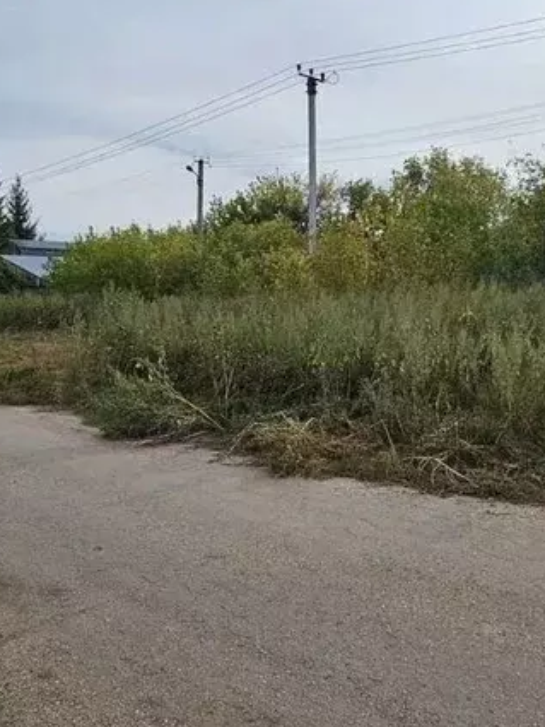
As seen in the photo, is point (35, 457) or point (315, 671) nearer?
point (315, 671)

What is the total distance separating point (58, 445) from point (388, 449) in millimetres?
3269

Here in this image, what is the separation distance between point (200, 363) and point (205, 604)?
4.91 meters

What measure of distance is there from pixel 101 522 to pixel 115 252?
61.2 ft

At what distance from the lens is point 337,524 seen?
443 centimetres

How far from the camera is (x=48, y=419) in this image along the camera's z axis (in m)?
8.57

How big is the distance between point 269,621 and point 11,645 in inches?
41.9

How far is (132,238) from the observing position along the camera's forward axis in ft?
74.3

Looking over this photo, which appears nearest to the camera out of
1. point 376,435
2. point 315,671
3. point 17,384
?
point 315,671

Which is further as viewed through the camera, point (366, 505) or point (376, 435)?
point (376, 435)

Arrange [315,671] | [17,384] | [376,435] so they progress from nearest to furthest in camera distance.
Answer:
[315,671]
[376,435]
[17,384]

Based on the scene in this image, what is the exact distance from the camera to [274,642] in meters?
3.03

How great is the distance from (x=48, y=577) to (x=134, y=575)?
44 cm

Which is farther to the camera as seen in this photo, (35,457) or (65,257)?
(65,257)

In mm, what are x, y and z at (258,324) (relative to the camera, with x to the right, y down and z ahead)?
(-135, -459, 8275)

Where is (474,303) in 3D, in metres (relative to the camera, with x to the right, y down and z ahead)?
(2.29, -0.68, 7.85)

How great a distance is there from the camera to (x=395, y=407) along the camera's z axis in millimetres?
6124

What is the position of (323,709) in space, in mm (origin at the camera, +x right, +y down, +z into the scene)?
(187, 1197, 2533)

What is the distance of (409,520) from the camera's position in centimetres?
442

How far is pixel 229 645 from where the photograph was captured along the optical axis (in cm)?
302

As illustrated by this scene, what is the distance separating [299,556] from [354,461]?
1.74m

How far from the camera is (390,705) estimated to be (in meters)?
2.52

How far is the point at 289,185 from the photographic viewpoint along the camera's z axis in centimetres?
3661
